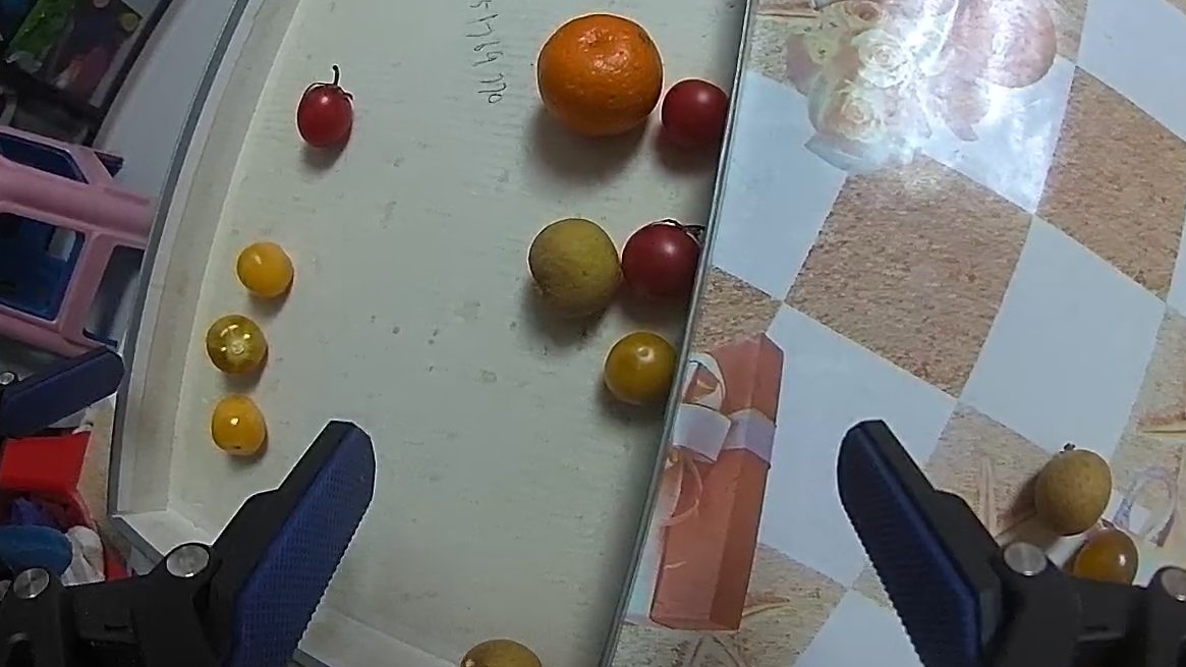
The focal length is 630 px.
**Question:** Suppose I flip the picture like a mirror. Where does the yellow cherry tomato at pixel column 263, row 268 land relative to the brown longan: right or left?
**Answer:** right

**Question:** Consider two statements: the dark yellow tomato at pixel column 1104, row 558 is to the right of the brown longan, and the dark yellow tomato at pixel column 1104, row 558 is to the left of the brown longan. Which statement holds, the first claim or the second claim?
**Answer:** the first claim

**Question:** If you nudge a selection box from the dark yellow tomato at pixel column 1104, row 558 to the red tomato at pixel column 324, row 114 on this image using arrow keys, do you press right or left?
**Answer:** left

